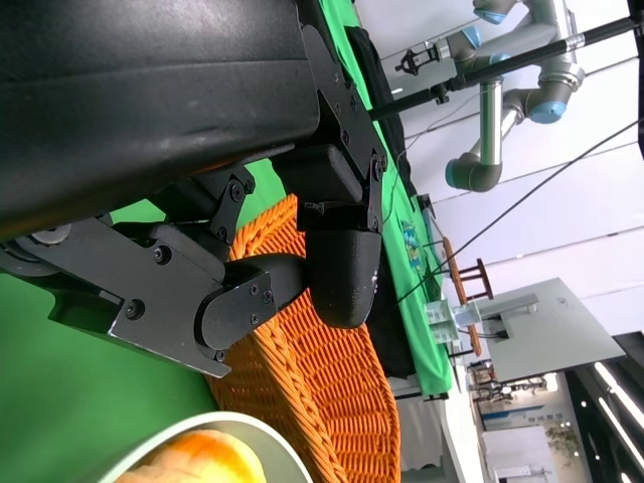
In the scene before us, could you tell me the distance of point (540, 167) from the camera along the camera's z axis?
5.794 feet

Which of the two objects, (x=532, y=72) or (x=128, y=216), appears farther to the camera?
(x=532, y=72)

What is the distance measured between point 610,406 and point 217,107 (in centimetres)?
581.6

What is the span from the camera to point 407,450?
9.341 feet

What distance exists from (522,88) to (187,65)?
1.724 meters

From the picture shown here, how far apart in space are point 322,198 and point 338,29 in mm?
868

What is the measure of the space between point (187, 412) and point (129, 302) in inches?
8.93

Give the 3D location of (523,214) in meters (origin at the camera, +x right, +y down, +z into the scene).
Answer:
(0.895, -0.125, 1.804)

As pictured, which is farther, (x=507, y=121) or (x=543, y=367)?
(x=507, y=121)

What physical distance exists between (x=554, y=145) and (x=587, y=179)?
0.693 feet

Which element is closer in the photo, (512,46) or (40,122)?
(40,122)

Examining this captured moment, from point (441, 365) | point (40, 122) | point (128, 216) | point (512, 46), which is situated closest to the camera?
point (40, 122)

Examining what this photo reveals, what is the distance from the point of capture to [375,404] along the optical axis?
1.438ft

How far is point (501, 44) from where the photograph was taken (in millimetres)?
1382

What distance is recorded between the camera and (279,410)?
260mm

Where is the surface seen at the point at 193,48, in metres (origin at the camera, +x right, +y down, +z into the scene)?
(-0.022, -0.032, 0.065)

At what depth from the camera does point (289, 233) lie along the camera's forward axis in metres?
0.389

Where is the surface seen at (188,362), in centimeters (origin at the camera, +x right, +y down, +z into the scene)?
(-3.4, 2.9, 9.6)

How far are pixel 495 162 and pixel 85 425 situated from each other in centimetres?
138.4

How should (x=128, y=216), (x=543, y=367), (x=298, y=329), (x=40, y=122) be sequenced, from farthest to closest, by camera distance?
1. (x=543, y=367)
2. (x=298, y=329)
3. (x=128, y=216)
4. (x=40, y=122)

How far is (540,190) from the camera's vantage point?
177.6cm

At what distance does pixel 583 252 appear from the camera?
1.795 m

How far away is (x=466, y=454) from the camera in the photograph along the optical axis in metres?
1.142
